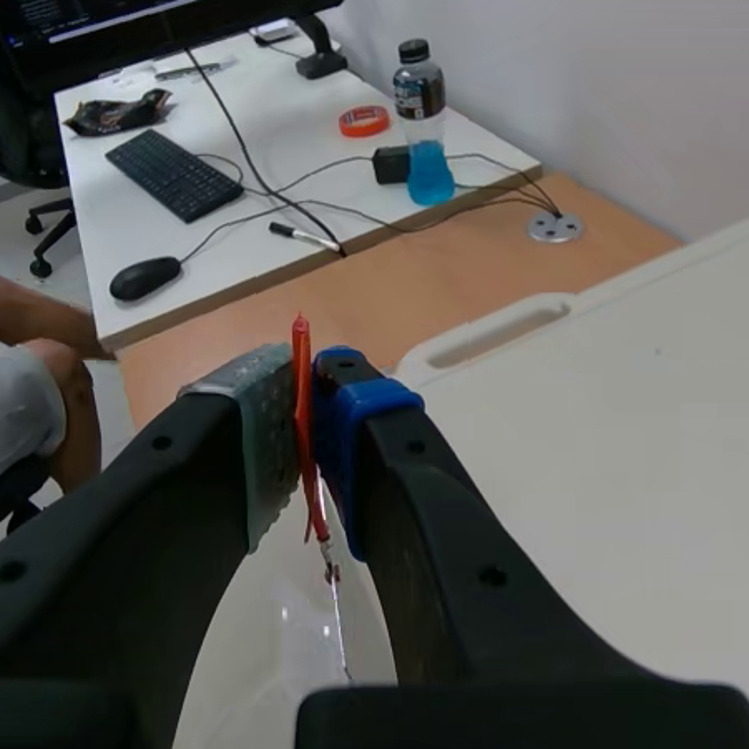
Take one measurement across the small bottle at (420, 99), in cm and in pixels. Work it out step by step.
True size ≈ 22.1 cm
Endpoints: (415, 41), (431, 204)
Size in the image = √((431 − 415)² + (204 − 41)²) = 164 px
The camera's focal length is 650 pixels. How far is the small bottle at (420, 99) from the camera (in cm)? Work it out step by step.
Distance = focal length × true size / size in the image = 650 × 22.1 / 164 = 87.6 cm
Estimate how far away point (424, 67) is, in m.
0.827
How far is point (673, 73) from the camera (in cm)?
70.0
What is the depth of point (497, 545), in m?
0.069
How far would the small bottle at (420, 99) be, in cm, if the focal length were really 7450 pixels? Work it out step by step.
Distance = focal length × true size / size in the image = 7450 × 22.1 / 164 = 1003.9 cm
